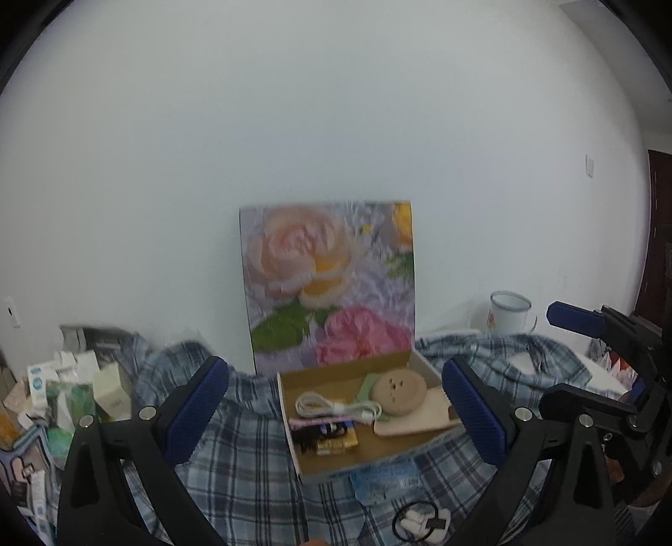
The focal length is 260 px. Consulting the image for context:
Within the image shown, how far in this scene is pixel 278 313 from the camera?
0.42m

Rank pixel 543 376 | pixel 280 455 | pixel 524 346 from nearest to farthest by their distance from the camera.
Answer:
pixel 280 455, pixel 543 376, pixel 524 346

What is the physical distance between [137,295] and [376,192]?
496mm

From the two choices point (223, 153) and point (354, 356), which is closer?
point (223, 153)

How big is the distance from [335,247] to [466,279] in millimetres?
338

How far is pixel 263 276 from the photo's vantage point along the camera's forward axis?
0.41 meters

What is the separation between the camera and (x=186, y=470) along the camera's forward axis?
20.9cm

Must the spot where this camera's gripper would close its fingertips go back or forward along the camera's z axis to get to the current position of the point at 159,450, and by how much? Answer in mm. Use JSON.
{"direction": "back", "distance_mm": 83}

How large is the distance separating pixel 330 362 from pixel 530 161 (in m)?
0.73

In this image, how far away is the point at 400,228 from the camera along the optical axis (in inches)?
17.21

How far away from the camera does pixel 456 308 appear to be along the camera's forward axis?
571 mm

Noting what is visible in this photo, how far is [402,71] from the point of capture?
0.37 meters

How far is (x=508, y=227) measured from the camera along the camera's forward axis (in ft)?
1.77

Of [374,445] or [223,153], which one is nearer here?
[374,445]

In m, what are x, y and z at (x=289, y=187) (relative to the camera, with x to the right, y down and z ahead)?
(-0.079, -0.160, 0.407)

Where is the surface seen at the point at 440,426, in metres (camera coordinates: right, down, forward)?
(0.133, 0.181, 0.272)

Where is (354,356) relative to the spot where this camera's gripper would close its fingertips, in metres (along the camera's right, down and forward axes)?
(0.032, 0.094, 0.314)

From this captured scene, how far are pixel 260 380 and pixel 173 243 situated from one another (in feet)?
0.91

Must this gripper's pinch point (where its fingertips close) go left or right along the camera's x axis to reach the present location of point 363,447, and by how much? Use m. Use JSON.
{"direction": "right", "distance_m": 0.036}

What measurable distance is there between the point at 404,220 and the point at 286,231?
205 millimetres

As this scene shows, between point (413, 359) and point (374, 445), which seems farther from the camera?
point (413, 359)

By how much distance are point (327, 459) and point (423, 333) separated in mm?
382

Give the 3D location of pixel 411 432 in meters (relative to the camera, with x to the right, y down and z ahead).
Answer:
(0.099, 0.195, 0.288)

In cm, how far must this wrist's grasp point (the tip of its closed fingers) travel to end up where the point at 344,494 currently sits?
22.4

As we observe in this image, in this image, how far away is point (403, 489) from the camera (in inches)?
8.10

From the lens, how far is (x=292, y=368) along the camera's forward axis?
42.8 cm

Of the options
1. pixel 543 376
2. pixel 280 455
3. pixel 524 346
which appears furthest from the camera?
pixel 524 346
